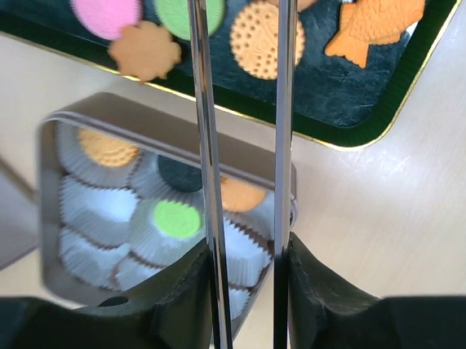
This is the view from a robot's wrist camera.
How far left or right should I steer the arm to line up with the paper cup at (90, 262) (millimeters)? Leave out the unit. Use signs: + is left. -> 167
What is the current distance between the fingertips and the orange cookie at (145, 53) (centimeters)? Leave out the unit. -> 14.8
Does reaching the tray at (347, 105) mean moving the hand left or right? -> right
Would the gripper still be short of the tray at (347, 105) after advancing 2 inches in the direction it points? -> yes
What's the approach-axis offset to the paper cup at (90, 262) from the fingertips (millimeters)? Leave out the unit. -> 76
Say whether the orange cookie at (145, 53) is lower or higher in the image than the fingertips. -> higher
